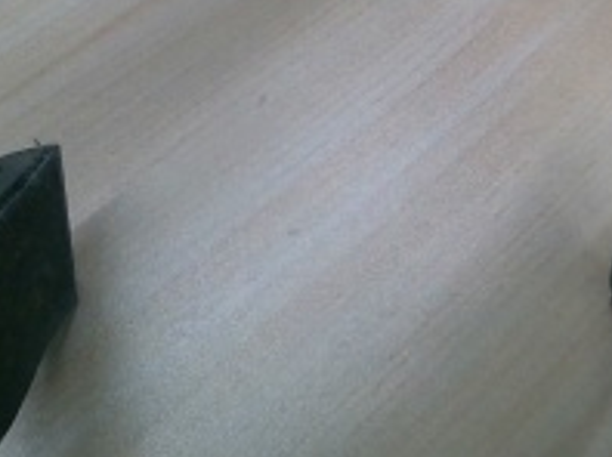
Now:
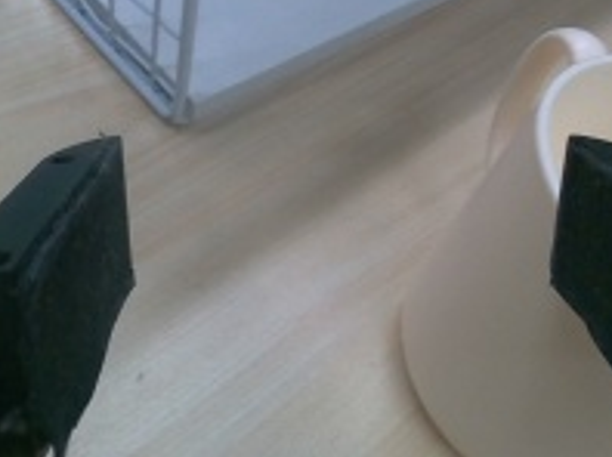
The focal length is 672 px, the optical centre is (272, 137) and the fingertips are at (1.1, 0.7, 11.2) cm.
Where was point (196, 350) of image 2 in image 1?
[345, 54]
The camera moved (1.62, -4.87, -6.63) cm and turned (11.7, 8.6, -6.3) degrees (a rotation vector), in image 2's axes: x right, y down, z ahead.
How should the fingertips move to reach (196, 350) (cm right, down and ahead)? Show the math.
Same point in image 1: (345, 54)
Lens distortion: small
Corrected for the turn = (345, 54) rotated by (-11.7, -8.6, 6.3) degrees = (245, 195)
Shift in y = 195 - 350 = -155 px
Pixels from centre = 195 - 137 = 58 px
Depth = (focal length * move down - pixels from centre * move ahead) / shift = (672 * (-4.87) - 58 * (-6.63)) / (-155) = (-3272.64 - (-384.54)) / (-155) = -2888.1 / (-155) = 18.6 cm
Right of the camera = (x - centre x) * depth / focal length = (196 - 272) * 18.6 / 672 = -2.1 cm
Down from the camera = (y - centre y) * depth / focal length = (350 - 137) * 18.6 / 672 = 5.9 cm
From the fingertips = (right, down, depth) - fingertips = (-2.1, 5.9, 18.6) - (1.1, 0.7, 11.2) = (-3.2, 5.2, 7.4) cm
Is that point where the fingertips would close? no
